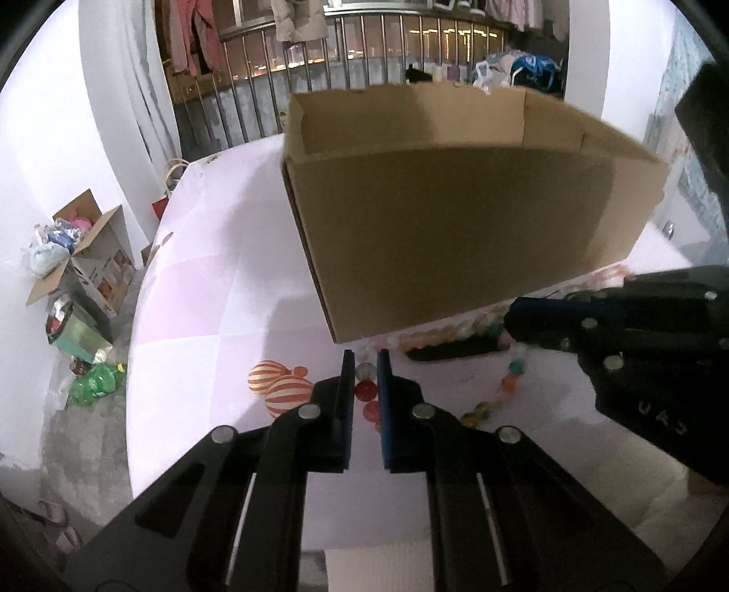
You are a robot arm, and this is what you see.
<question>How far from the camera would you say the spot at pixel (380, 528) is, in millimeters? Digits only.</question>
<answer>100</answer>
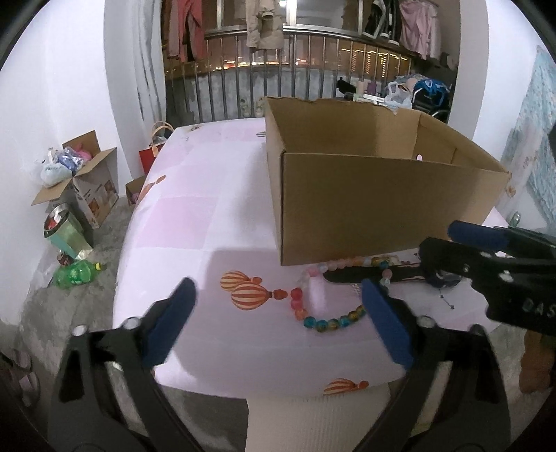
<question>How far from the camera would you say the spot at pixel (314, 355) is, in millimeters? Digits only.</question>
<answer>141</answer>
